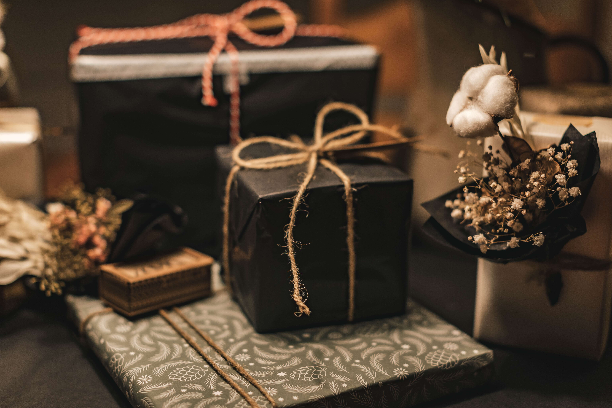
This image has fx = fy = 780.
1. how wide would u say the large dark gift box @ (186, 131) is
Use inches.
9.3
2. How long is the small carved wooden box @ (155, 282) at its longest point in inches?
3.0
